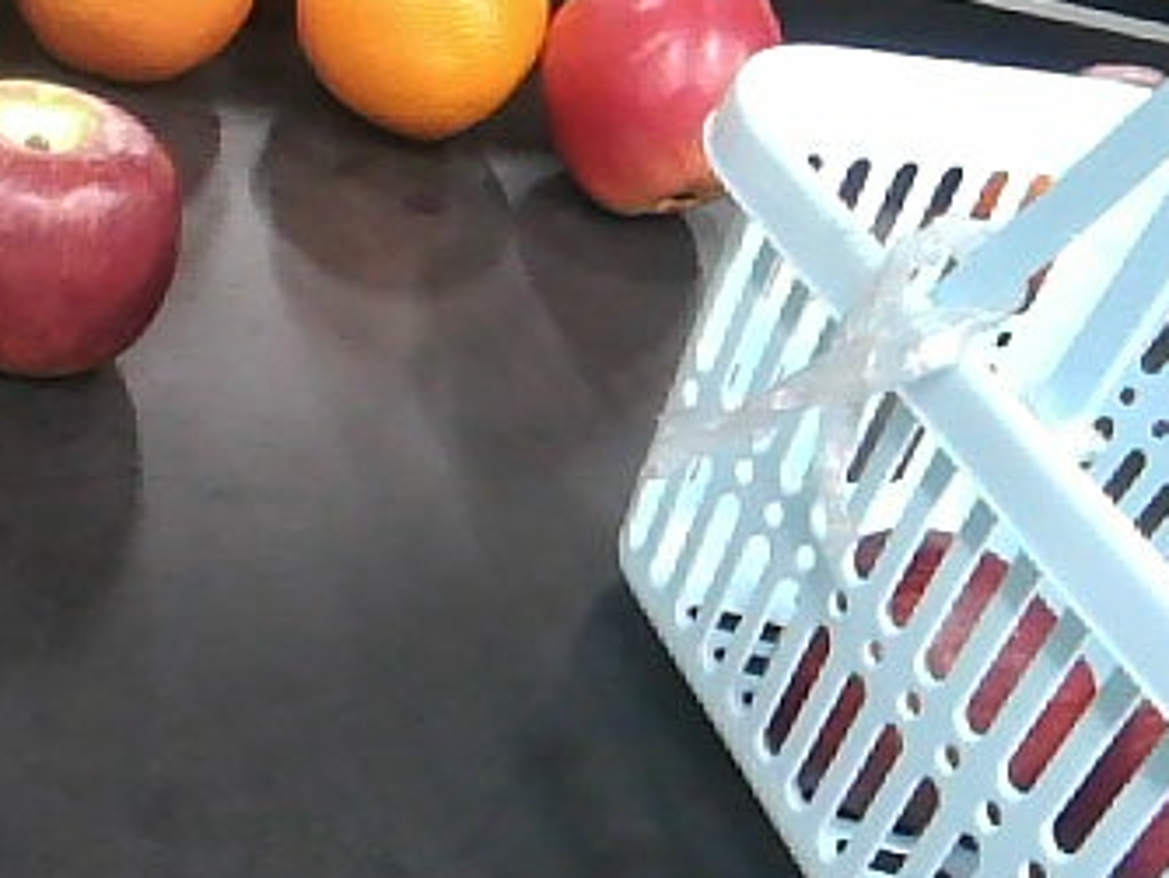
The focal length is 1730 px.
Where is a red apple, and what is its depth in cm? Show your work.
Position in the image: (40, 211)
Edges: (36, 82), (36, 376)
Size in the image = 376 - 82 = 294 px
True size ≈ 8.2 cm
Depth = focal length × true size / size in the image = 1730 × 8.2 / 294 = 48.3 cm
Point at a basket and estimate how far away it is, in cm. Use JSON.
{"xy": [1160, 620], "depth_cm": 30.7}
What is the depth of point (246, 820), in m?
0.41
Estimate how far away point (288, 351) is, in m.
0.56
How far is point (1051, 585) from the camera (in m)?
0.33
